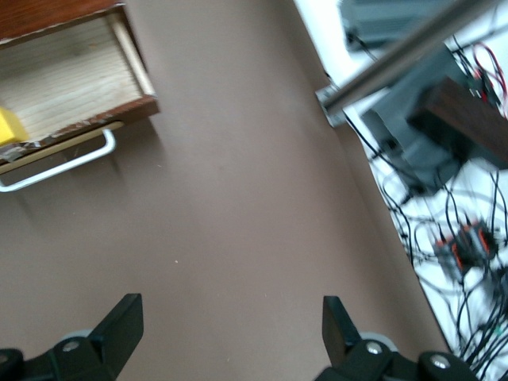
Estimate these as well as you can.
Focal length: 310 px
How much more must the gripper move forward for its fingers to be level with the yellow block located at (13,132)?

Approx. 25 cm.

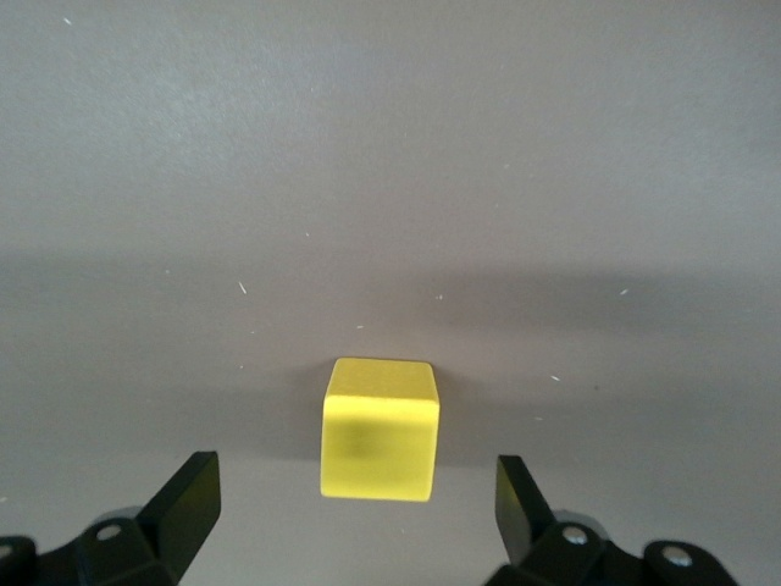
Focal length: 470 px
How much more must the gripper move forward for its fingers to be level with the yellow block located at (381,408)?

Approx. 4 cm.

